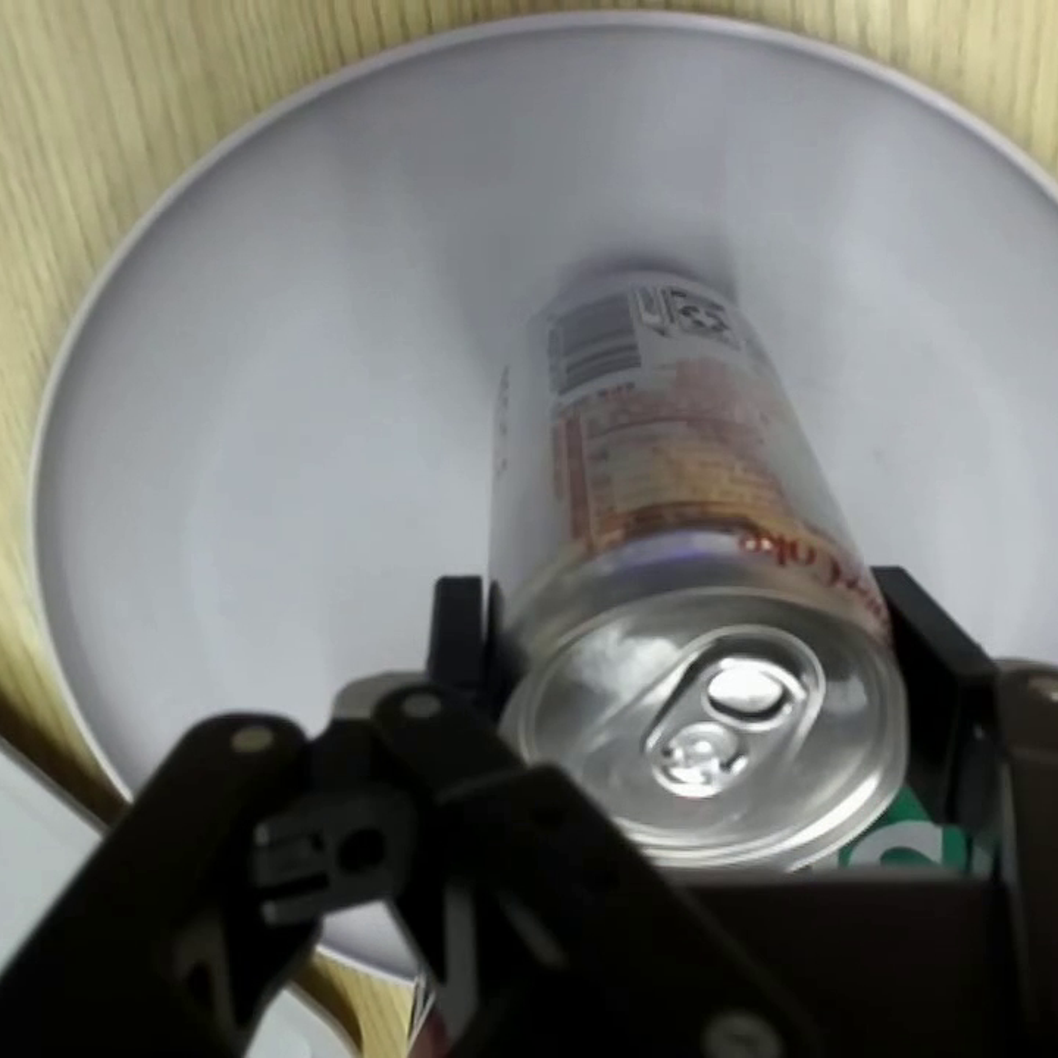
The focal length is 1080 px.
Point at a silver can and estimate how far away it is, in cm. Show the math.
Pixel: (685, 537)
Opposite edges: (492, 586), (859, 557)
Size in pixels = sqrt((859 - 492)**2 + (586 - 557)**2) = 368 px
True size ~ 4.9 cm
Distance from the camera = focal length * true size / size in pixels = 1080 * 4.9 / 368 = 14.4 cm
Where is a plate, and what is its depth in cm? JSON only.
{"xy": [288, 440], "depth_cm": 25.1}
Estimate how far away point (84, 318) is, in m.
0.237
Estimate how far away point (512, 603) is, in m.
0.144
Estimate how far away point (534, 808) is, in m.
0.098
